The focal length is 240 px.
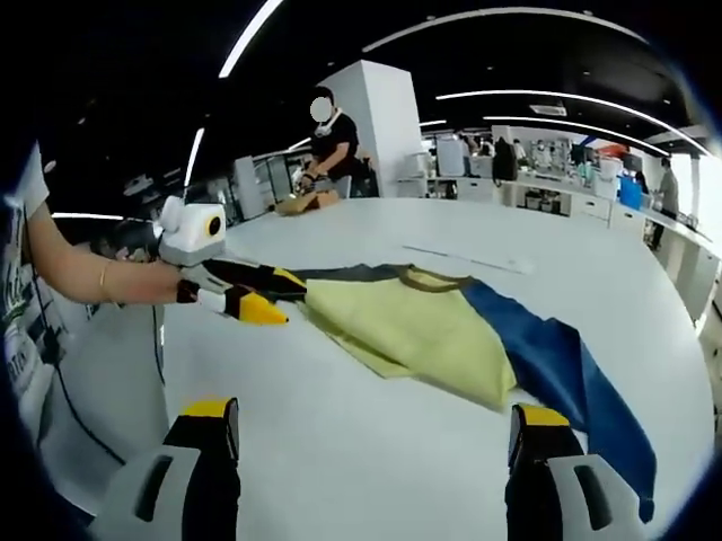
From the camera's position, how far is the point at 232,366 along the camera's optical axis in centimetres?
27.3

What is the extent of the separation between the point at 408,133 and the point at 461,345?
127.40 inches

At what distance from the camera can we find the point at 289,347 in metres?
0.295

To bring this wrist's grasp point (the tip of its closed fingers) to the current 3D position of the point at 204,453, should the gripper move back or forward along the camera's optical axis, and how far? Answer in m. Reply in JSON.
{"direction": "back", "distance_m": 0.075}

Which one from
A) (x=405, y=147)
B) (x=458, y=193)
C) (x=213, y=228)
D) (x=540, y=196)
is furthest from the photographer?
(x=540, y=196)

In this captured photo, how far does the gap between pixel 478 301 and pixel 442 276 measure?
3.70 inches

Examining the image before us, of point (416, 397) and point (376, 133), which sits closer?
point (416, 397)

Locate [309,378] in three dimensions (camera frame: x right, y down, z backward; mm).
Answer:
(-67, 94, -247)

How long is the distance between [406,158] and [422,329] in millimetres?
2645

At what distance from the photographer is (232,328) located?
14.04 inches

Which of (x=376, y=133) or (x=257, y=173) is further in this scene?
(x=257, y=173)

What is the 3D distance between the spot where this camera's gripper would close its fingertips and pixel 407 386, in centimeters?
10.3

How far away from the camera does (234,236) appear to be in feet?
3.778

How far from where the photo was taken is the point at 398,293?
0.370m

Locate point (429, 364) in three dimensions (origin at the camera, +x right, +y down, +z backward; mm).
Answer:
(60, 74, -232)

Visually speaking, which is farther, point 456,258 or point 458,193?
point 458,193

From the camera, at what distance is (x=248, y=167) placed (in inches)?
181.91

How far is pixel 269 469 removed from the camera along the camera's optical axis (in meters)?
0.152

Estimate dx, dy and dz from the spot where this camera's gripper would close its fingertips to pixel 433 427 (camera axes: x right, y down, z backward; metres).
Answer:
(0.043, 0.060, -0.048)

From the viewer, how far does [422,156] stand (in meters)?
2.245

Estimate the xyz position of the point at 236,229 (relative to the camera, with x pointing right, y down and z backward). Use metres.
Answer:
(-0.891, -0.425, -1.371)

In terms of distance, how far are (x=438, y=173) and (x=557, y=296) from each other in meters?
2.313

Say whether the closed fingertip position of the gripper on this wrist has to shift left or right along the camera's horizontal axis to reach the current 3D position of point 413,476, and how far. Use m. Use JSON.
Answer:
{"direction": "right", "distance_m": 0.021}

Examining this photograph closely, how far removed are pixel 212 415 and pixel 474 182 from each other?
7.851ft

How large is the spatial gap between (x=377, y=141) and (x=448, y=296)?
2.692 meters

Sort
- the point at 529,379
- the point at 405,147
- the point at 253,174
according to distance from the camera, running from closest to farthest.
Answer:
the point at 529,379 < the point at 405,147 < the point at 253,174

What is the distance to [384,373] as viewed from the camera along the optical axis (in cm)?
23.9
